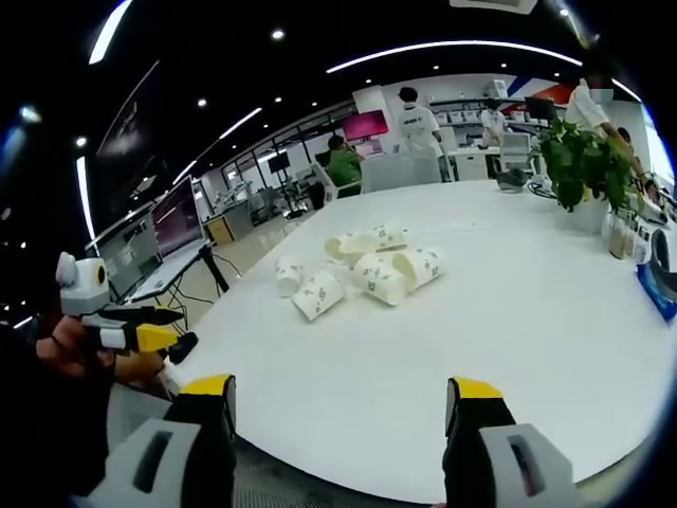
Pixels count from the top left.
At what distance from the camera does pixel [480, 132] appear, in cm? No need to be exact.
315 centimeters.

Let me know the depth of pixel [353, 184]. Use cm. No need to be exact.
213 centimeters.

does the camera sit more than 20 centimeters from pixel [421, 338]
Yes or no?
Yes.

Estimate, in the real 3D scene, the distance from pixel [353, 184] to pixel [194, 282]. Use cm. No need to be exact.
312 centimeters.

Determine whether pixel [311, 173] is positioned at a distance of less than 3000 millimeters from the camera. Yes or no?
No.

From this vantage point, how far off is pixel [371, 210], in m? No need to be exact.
0.88 meters.

